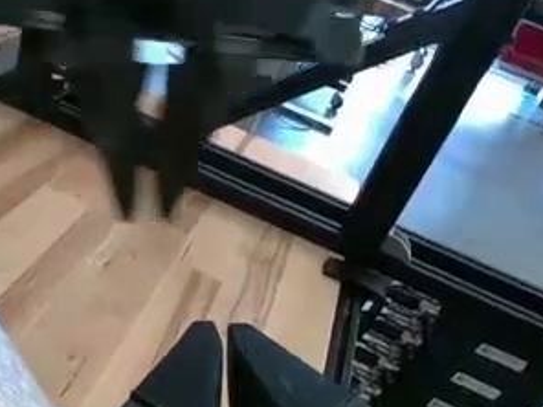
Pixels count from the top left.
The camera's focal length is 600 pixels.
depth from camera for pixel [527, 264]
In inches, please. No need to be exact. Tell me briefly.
The distance between the lens and pixel [527, 264] is 94 in.
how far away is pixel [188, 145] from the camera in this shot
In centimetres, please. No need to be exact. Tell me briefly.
Pixel [188, 145] sits 28 cm from the camera.
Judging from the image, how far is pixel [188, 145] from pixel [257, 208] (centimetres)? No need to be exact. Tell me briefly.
A string stretched from pixel [188, 145] to pixel [257, 208] would measure 30 cm.
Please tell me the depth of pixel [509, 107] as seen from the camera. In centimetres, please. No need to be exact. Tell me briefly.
The camera sees pixel [509, 107] at a depth of 403 cm.
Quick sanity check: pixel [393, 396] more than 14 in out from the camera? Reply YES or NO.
YES
